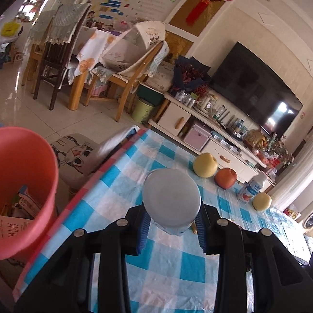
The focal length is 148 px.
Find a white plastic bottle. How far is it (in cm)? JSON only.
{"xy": [172, 195], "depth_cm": 8.4}
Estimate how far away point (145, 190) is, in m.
0.085
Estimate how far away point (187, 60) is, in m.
1.368
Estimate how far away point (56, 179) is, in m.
0.151
